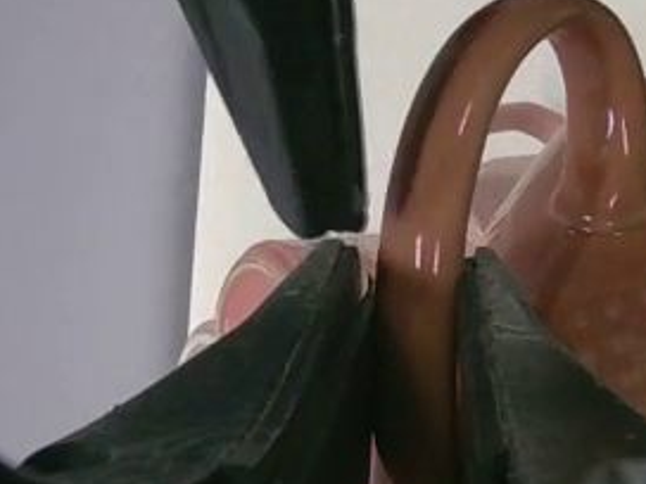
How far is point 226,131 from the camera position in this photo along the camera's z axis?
0.698 meters

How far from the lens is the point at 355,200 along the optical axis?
12.7cm

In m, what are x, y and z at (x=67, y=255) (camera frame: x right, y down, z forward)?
(-0.169, 0.007, 0.725)

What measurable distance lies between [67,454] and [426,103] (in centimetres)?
7.1

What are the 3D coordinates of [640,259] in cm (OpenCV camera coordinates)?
(4.6, 0.3, 14.4)

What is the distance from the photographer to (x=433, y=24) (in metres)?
0.495

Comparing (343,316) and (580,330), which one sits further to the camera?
(580,330)

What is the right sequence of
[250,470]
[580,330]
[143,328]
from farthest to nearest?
[143,328]
[580,330]
[250,470]

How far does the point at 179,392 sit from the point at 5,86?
0.620 metres

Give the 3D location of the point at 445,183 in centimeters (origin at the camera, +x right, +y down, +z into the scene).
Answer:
(1.6, -0.7, 13.0)

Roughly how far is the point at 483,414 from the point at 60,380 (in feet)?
2.253

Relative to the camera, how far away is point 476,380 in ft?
0.314

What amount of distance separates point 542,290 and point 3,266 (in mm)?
606

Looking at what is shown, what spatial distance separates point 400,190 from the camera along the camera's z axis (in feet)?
0.433

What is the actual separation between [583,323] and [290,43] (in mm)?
58

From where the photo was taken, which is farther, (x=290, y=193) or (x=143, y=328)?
(x=143, y=328)

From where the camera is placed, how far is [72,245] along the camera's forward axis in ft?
2.375

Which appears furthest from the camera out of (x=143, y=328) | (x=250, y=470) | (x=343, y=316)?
(x=143, y=328)

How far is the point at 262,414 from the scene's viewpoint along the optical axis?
8.8cm

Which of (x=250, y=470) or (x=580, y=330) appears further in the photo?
(x=580, y=330)

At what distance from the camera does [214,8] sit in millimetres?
122

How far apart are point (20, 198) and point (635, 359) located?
0.610 metres

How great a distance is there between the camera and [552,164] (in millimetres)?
164
